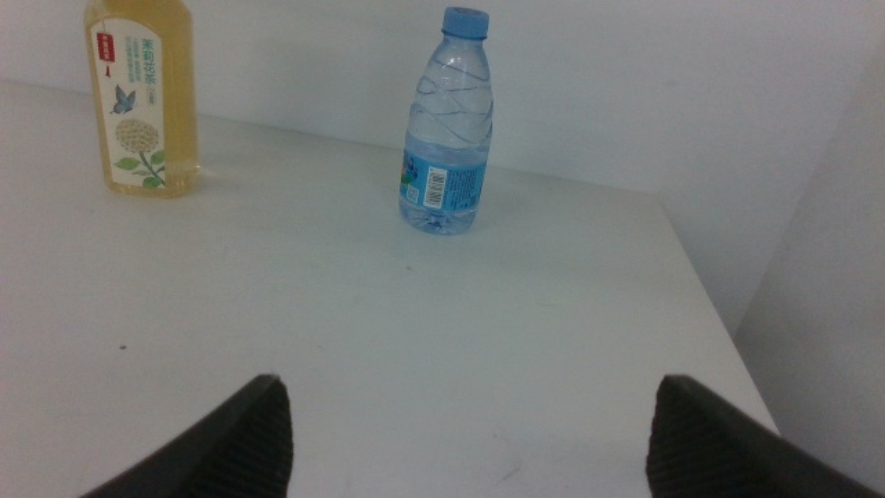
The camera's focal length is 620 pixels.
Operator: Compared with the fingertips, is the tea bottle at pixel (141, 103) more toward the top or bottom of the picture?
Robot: Top.
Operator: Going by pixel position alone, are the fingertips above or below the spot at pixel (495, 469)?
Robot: Above.
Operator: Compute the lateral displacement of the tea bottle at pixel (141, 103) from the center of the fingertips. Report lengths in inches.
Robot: 8.5 in left.
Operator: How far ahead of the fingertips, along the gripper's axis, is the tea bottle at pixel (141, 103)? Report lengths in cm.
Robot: 33.9 cm.
